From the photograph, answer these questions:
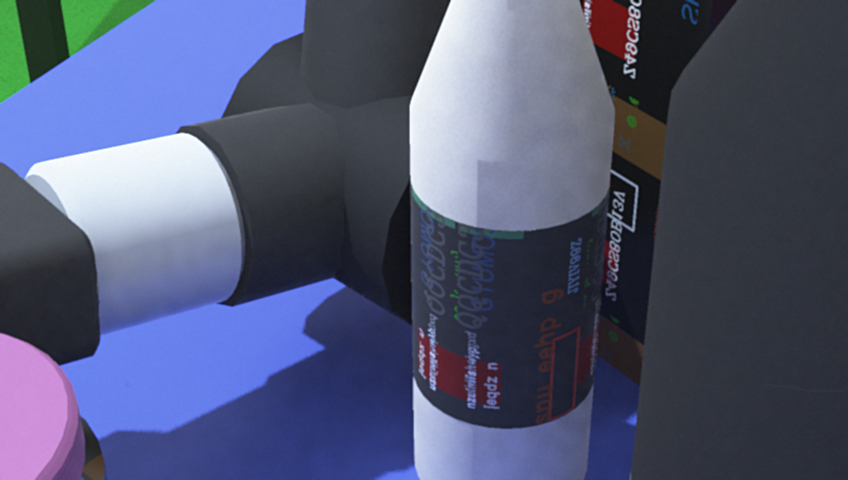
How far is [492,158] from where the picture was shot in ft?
1.30

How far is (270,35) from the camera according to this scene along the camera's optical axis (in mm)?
769

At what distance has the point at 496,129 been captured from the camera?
15.46 inches

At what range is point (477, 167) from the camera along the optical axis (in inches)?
15.67

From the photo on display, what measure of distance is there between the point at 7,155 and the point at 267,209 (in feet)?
0.84

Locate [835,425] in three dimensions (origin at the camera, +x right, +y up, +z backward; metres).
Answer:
(0.059, -0.026, -0.204)

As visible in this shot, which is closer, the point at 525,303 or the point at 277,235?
the point at 525,303

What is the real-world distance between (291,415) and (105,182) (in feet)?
0.40

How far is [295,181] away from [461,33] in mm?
96

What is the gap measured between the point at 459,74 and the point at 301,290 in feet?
0.67

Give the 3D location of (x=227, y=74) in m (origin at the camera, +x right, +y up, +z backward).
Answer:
(-0.101, 0.085, -0.733)

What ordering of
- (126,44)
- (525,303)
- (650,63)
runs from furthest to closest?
1. (126,44)
2. (650,63)
3. (525,303)

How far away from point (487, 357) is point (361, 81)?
0.357 feet

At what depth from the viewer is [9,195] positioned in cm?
43.7

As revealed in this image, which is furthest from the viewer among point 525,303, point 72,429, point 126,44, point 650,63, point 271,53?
point 126,44

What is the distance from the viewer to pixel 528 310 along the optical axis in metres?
0.42

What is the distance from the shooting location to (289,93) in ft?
1.63

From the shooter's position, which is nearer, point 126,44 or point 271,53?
point 271,53

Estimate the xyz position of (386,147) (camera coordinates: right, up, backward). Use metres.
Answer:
(-0.012, 0.030, -0.469)

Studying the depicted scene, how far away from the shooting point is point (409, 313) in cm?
48.9

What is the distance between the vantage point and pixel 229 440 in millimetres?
505

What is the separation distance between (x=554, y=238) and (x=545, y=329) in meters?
0.03

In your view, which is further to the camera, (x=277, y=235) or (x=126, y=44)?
(x=126, y=44)
